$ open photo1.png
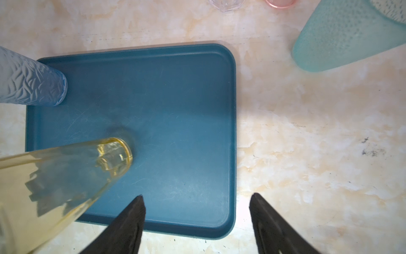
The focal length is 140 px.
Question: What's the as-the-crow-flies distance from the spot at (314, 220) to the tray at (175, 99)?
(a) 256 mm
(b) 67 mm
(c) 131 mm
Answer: a

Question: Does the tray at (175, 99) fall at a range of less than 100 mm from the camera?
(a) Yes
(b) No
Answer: b

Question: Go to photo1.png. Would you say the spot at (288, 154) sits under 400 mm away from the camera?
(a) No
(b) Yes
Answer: b

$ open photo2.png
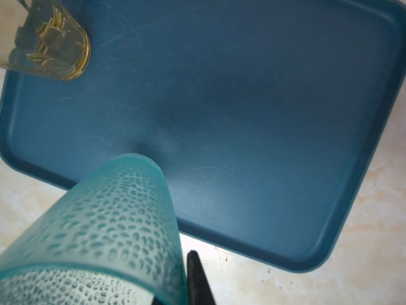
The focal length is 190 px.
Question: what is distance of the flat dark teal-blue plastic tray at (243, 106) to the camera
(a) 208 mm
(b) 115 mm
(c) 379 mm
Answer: a

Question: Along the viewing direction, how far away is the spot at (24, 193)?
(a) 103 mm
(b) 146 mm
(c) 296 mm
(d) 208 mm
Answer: d

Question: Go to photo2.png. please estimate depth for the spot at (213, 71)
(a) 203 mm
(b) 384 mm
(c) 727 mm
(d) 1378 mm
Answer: a

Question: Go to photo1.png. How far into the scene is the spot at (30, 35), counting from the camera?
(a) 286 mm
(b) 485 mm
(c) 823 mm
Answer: a

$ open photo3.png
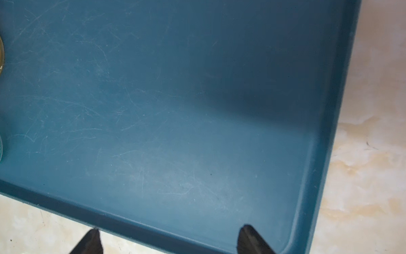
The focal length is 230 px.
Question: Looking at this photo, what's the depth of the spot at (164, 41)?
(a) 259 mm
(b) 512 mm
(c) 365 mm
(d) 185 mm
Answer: d

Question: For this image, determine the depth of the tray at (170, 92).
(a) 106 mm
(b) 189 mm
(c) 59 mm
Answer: b

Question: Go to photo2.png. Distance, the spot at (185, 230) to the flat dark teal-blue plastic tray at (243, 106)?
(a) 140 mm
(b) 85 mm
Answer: a

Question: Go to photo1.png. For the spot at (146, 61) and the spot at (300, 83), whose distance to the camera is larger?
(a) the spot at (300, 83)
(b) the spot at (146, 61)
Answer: b

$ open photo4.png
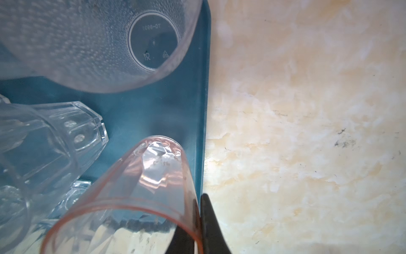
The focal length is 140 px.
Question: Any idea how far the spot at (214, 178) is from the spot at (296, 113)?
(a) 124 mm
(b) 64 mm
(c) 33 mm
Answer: a

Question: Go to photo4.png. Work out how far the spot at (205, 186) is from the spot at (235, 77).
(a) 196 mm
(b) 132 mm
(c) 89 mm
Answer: b

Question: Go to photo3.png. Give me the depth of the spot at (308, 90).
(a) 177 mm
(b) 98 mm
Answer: a

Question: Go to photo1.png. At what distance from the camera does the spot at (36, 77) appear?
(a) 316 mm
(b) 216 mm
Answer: b

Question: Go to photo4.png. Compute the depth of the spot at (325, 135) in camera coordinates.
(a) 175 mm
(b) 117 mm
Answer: a

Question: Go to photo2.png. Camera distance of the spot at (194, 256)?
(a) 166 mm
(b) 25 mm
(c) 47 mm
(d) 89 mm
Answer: d

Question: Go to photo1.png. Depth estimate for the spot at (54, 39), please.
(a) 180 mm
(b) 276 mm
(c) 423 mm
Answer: b

